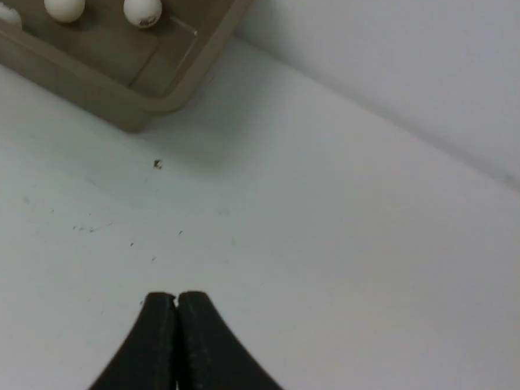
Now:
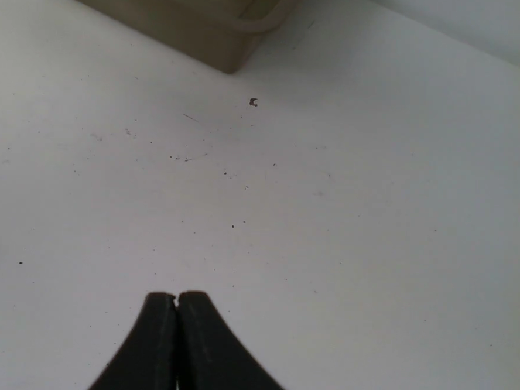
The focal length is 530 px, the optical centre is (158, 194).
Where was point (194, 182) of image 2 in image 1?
[98, 258]
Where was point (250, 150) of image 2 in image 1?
[155, 219]
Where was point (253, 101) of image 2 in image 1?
[157, 163]
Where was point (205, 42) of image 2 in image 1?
[109, 105]
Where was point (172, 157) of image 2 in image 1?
[74, 229]
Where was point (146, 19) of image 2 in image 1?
[44, 73]
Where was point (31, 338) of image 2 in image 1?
out of view
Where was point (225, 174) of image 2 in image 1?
[129, 246]
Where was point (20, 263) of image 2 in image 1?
out of view
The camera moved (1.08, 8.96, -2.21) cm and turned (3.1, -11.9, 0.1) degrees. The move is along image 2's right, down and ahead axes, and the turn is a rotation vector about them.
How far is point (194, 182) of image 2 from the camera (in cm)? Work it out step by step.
Match in image 1: (98, 258)
Lens distortion: small
Corrected for the turn = (98, 258) rotated by (-3.1, 11.9, -0.1) degrees = (209, 287)
Parallax in y = 287 - 182 = 105 px
Pixels from centre = 287 - 194 = 93 px
Depth = (focal length · move down - pixels from centre · move ahead) / parallax = (530 · 8.96 - 93 · (-2.21)) / 105 = (4748.8 - (-205.53)) / 105 = 4954.33 / 105 = 47.2 cm
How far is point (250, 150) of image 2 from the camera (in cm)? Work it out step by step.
Match in image 1: (155, 219)
Lens distortion: small
Corrected for the turn = (155, 219) rotated by (-3.1, 11.9, -0.1) degrees = (267, 249)
Parallax in y = 249 - 150 = 99 px
Pixels from centre = 249 - 194 = 55 px
Depth = (focal length · move down - pixels from centre · move ahead) / parallax = (530 · 8.96 - 55 · (-2.21)) / 99 = (4748.8 - (-121.55)) / 99 = 4870.35 / 99 = 49.2 cm
